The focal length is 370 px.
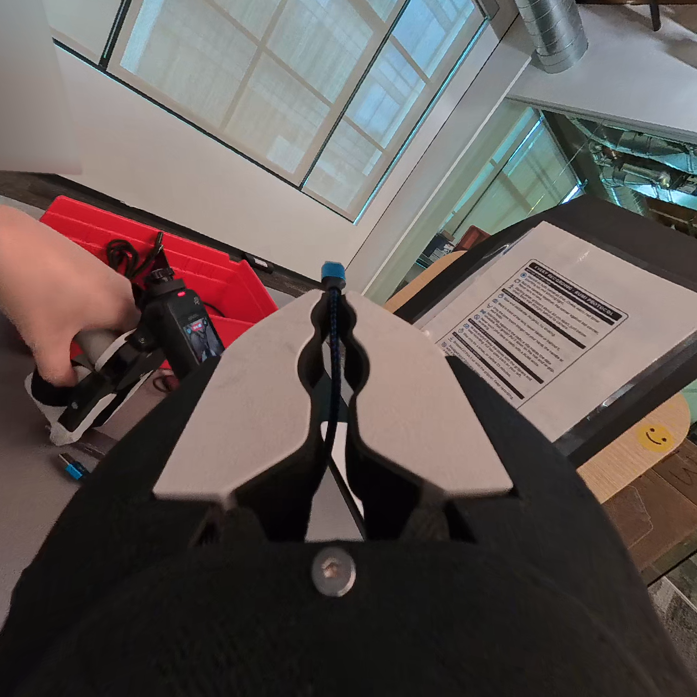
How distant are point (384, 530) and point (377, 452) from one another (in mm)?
401

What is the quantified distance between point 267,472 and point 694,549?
2798mm

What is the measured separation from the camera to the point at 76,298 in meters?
0.255

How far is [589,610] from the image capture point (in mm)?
54

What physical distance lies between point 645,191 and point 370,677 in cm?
515.2

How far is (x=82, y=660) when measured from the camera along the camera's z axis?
4.5cm

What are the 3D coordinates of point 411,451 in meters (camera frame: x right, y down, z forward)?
(0.012, 0.020, 0.073)

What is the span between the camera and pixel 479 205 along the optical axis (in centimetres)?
435.6

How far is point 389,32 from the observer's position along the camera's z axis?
2685mm

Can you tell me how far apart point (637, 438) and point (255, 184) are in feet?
10.046

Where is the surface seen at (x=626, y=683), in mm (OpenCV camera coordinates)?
(31, 37, 45)

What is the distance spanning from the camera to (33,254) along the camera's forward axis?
0.774 ft

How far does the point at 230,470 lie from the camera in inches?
2.72

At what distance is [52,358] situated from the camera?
0.861 feet

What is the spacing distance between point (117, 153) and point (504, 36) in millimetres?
3327

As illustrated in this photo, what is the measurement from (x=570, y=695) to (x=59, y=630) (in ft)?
0.204

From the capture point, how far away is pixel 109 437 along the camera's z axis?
35.8 cm

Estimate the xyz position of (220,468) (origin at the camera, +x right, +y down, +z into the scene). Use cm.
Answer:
(-2.4, 2.2, 7.0)
